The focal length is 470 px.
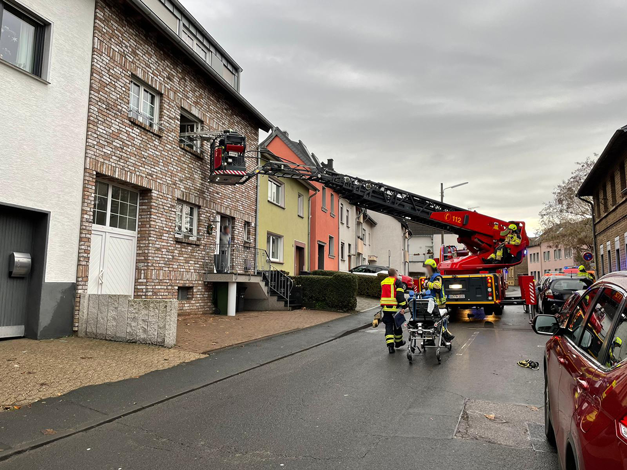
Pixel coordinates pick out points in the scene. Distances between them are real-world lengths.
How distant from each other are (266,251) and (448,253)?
7.07 m

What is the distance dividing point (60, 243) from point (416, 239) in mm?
58356

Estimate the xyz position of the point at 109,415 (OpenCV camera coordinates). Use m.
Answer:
(-2.19, 1.94, 5.07)

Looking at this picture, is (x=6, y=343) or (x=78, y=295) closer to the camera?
(x=6, y=343)

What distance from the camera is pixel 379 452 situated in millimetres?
3998

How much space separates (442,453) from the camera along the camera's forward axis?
3.97m

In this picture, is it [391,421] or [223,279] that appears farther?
[223,279]

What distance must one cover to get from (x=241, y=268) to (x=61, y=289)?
282 inches

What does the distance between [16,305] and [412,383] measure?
7.03 m

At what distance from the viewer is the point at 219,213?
15266 mm

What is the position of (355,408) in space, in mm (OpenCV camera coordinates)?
(470, 1961, 5332)

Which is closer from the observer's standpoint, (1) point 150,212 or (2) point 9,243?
(2) point 9,243

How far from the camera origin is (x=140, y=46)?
11.6m

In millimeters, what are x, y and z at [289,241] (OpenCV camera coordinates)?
(-1104, 279, 21859)

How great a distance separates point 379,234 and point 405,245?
389cm

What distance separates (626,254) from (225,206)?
16.0 m

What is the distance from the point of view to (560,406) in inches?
115

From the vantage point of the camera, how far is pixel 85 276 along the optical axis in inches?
376

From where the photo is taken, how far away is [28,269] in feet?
28.0

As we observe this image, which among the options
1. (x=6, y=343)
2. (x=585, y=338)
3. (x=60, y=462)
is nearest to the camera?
(x=585, y=338)

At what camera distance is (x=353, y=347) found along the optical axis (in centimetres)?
978

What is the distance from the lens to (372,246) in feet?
157

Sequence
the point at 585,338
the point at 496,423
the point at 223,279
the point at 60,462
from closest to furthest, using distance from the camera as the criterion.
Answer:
the point at 585,338
the point at 60,462
the point at 496,423
the point at 223,279
